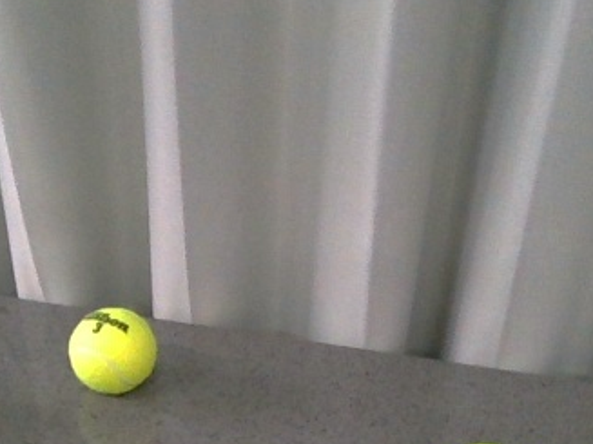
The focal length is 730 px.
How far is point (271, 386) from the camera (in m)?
0.61
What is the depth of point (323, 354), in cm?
65.9
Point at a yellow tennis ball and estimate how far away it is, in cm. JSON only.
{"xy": [113, 347], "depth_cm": 55.7}
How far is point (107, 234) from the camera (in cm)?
70.4
